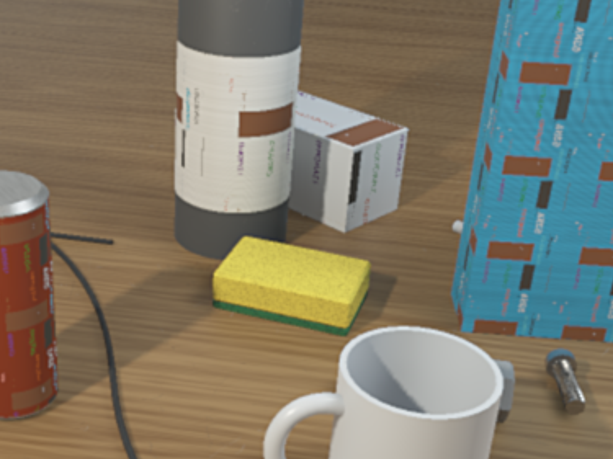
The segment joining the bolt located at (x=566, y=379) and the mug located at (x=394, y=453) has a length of nineteen centimetres.
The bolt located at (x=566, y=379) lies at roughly sixty-one centimetres from the camera.
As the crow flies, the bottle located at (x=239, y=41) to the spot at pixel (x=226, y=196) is eleven centimetres.
